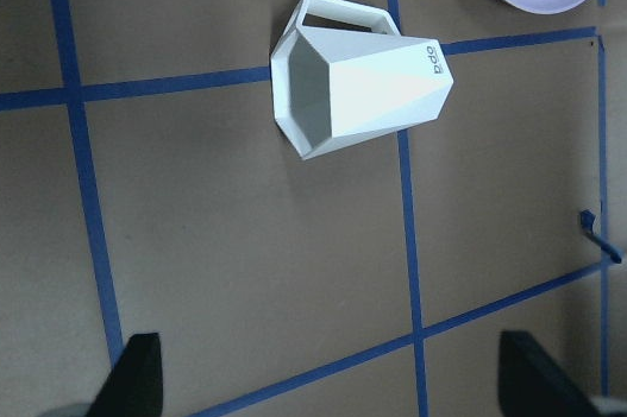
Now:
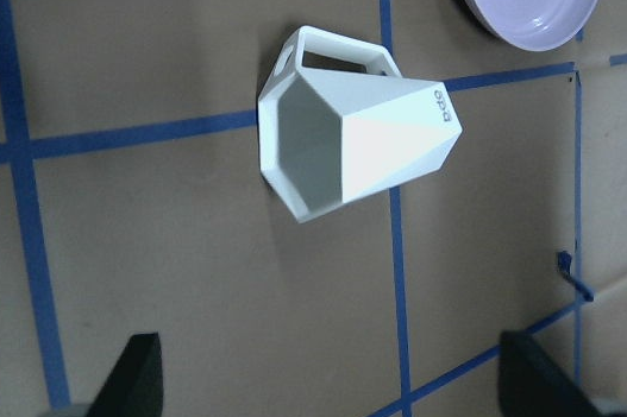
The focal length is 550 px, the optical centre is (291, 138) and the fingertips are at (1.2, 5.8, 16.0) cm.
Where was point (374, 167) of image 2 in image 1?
[364, 109]
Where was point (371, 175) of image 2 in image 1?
[361, 115]
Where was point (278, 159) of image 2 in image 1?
[290, 108]
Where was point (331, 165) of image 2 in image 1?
[323, 107]
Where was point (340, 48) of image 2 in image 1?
[345, 11]
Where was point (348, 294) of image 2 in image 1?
[358, 231]
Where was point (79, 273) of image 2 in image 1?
[121, 195]
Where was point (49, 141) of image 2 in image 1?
[96, 88]
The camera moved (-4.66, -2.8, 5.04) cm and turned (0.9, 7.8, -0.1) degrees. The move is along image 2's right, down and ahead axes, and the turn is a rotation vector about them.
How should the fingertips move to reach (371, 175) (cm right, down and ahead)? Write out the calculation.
Same point in image 1: (361, 115)
Lens distortion: small
With the camera's turn undone = (361, 115) rotated by (-0.9, -7.8, 0.1) degrees = (286, 124)
Disparity in x = 286 − 371 = -85 px
Pixels from centre = 286 − 291 = -5 px
Depth = (focal length × move right − pixels from centre × move ahead) ÷ disparity = (550 × (-4.66) − (-5) × 5.04) ÷ (-85) = (-2563 − (-25.2)) ÷ (-85) = -2537.8 ÷ (-85) = 29.9 cm
Right of the camera = (x − centre x) × depth ÷ focal length = (371 − 291) × 29.9 ÷ 550 = 4.3 cm
Down from the camera = (y − centre y) × depth ÷ focal length = (175 − 138) × 29.9 ÷ 550 = 2.0 cm
From the fingertips = (right, down, depth) − fingertips = (4.3, 2.0, 29.9) − (1.2, 5.8, 16.0) = (3.1, -3.8, 13.9) cm
Between the fingers? no
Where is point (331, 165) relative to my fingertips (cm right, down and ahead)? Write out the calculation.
Same point in image 1: (323, 107)
Lens distortion: small
With the camera's turn undone = (323, 107) rotated by (-0.9, -7.8, 0.1) degrees = (248, 116)
Disparity in x = 248 − 331 = -83 px
Pixels from centre = 248 − 291 = -43 px
Depth = (focal length × move right − pixels from centre × move ahead) ÷ disparity = (550 × (-4.66) − (-43) × 5.04) ÷ (-83) = (-2563 − (-216.72)) ÷ (-83) = -2346.28 ÷ (-83) = 28.3 cm
Right of the camera = (x − centre x) × depth ÷ focal length = (331 − 291) × 28.3 ÷ 550 = 2.1 cm
Down from the camera = (y − centre y) × depth ÷ focal length = (165 − 138) × 28.3 ÷ 550 = 1.4 cm
From the fingertips = (right, down, depth) − fingertips = (2.1, 1.4, 28.3) − (1.2, 5.8, 16.0) = (0.9, -4.4, 12.3) cm
Between the fingers? no
